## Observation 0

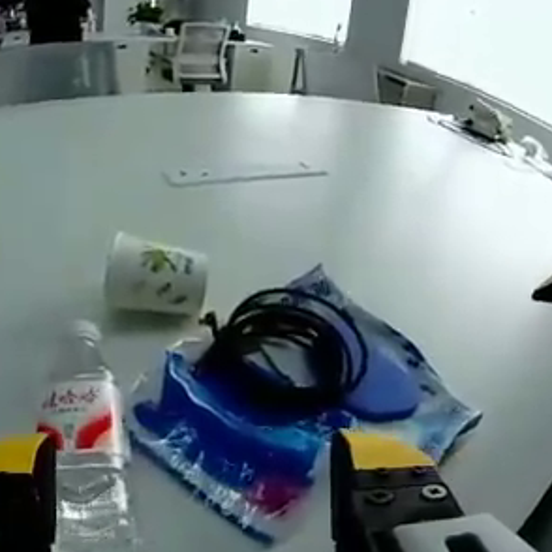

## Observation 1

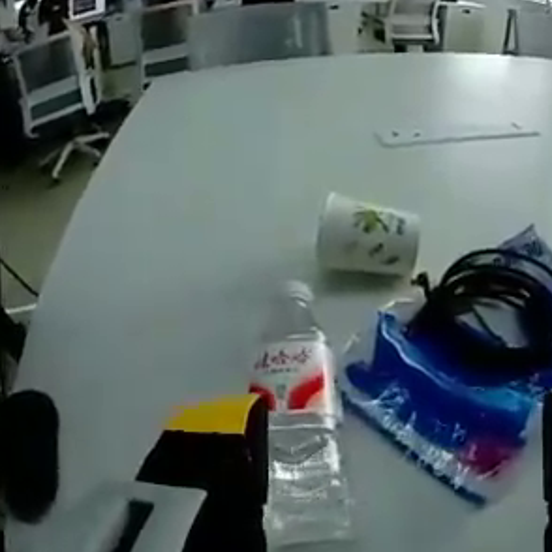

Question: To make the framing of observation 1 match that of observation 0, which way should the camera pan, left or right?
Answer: right

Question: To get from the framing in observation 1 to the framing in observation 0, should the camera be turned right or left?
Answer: right

